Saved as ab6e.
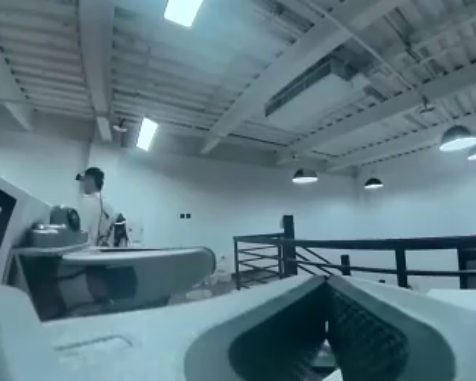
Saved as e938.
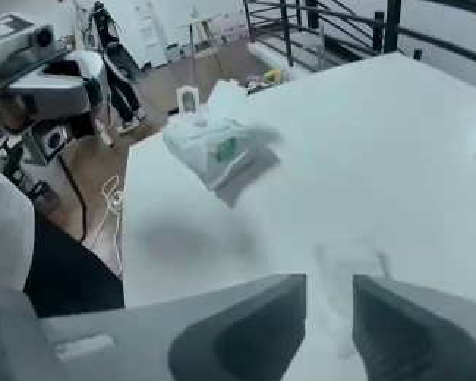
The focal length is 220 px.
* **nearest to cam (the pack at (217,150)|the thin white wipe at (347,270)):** thin white wipe
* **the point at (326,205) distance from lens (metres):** 0.27
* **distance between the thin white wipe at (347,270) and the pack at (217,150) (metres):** 0.24
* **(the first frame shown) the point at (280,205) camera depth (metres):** 5.47
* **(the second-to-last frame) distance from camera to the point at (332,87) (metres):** 2.16
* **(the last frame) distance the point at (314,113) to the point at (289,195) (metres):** 0.20
